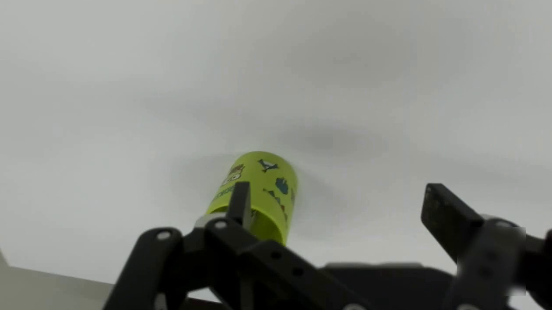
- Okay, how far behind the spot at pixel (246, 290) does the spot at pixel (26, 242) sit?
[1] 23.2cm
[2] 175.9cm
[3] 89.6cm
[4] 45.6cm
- 4
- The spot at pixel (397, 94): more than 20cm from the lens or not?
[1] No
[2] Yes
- 2
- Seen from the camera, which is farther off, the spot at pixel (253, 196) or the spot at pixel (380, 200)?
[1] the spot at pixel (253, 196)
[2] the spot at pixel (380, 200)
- 2
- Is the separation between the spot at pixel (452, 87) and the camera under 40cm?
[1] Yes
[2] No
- 1
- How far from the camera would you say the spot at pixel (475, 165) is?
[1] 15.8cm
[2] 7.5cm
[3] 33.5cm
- 3
